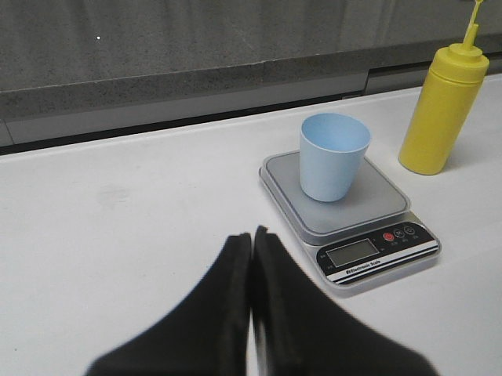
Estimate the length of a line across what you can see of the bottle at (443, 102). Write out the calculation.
True span ≈ 20.1 cm
Edges: (414, 172), (477, 24)
Span in pixels = sqrt((477 - 414)^2 + (172 - 24)^2) = 161 px
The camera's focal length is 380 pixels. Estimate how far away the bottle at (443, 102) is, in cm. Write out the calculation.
Depth = focal length * true span / span in pixels = 380 * 20.1 / 161 = 47.4 cm
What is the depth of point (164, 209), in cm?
47.8
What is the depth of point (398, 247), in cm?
42.1
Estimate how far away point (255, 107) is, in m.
0.666
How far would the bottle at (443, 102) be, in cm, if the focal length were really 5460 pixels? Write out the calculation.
Depth = focal length * true span / span in pixels = 5460 * 20.1 / 161 = 681.7 cm
